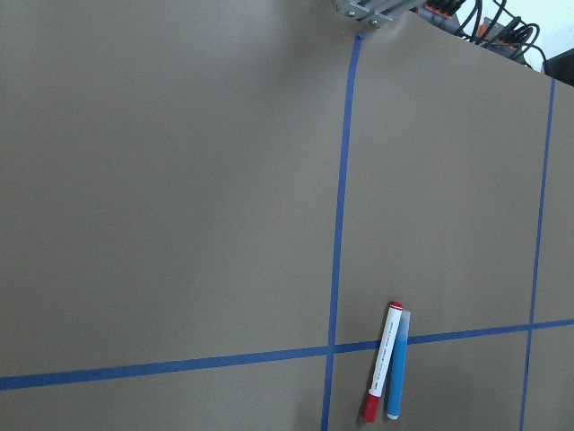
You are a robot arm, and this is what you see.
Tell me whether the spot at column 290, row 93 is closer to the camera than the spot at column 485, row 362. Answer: yes
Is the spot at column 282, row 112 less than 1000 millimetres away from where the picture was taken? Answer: yes
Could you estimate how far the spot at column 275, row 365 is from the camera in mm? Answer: Roughly 437 millimetres from the viewpoint.
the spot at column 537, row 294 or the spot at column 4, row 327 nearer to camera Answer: Closer: the spot at column 4, row 327
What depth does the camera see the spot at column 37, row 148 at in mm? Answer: 322 millimetres.
